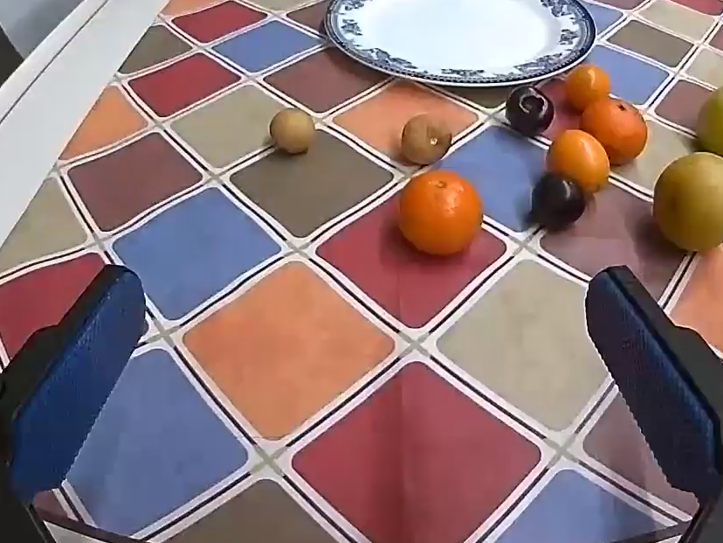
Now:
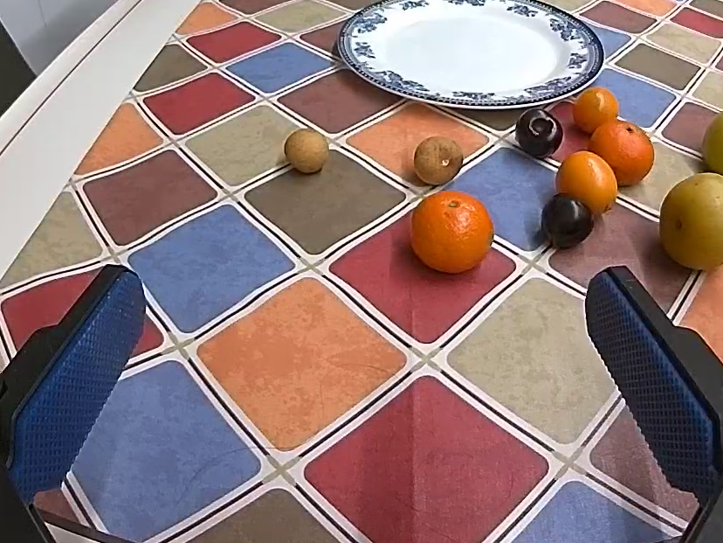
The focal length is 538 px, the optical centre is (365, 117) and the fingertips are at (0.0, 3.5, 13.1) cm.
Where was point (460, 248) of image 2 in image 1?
[449, 230]
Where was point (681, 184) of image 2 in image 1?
[675, 163]
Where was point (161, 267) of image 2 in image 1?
[147, 253]
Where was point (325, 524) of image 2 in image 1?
[314, 515]
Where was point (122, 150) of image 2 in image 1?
[107, 134]
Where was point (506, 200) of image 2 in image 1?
[496, 180]
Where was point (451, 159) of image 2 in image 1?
[439, 138]
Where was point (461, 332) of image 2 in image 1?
[451, 316]
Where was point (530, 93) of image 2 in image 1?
[520, 70]
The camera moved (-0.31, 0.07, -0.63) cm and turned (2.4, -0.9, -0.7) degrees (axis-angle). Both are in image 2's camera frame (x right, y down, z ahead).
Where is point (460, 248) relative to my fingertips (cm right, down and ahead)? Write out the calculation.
In image 1: (449, 230)
Lens distortion: small
Corrected for the turn = (449, 230) rotated by (-2.4, 0.9, 0.7) degrees = (457, 255)
Disparity in y = 255 - 248 = 7 px, too small to triangulate
Depth by eye ≈ 23.5 cm
Right of the camera ≈ 4.3 cm
Down from the camera ≈ 5.9 cm
Offset = (right, down, depth) - fingertips = (4.3, 5.9, 23.5) - (0.0, 3.5, 13.1) = (4.3, 2.4, 10.4) cm
If I closed now, would that point be between the fingertips? no
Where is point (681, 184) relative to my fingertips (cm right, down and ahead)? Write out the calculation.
In image 1: (675, 163)
Lens distortion: too large to triangulate
Depth by eye ≈ 23.6 cm
Right of the camera ≈ 15.9 cm
Down from the camera ≈ 3.3 cm
Offset = (right, down, depth) - fingertips = (15.9, 3.3, 23.6) - (0.0, 3.5, 13.1) = (15.9, -0.2, 10.5) cm
If I closed now, would that point be between the fingertips? no
